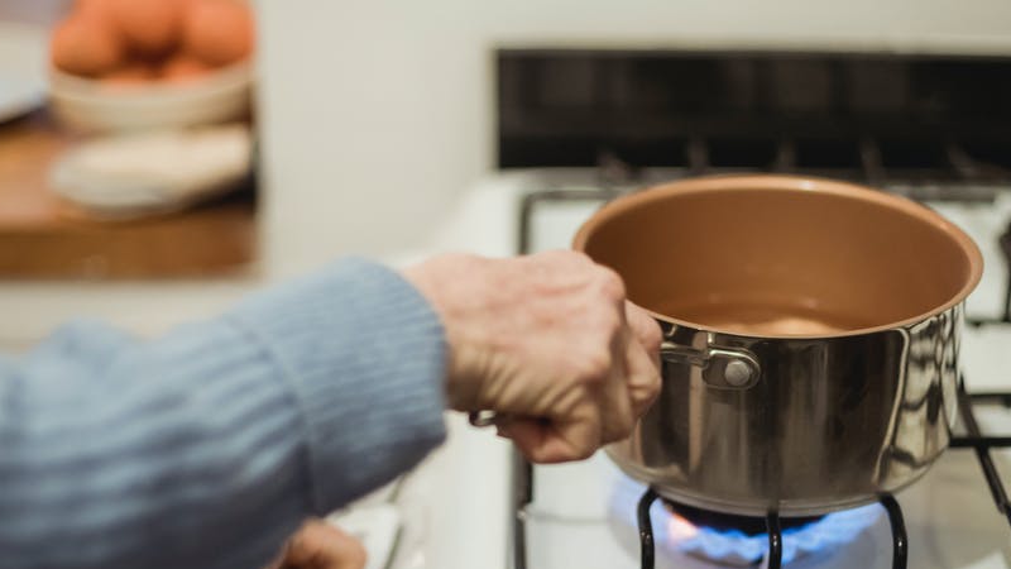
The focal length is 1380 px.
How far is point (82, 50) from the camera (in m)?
1.249
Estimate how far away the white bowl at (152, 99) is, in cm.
122.8
